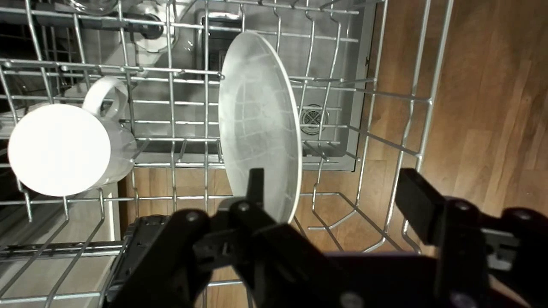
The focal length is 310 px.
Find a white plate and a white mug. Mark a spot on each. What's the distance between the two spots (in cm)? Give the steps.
White plate: pixel (257, 106), depth ≈ 30.2 cm
White mug: pixel (71, 146), depth ≈ 28.2 cm
Offset in the image plane ≈ 17.1 cm
Depth offset = 30.2 − 28.2 = 2.0 cm
Total distance = √(offset in the image plane² + depth offset²) = √(17.1² + 2.0²) = 17.2 cm
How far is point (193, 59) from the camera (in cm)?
39.7
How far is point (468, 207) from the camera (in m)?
0.12
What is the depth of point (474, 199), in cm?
125.1
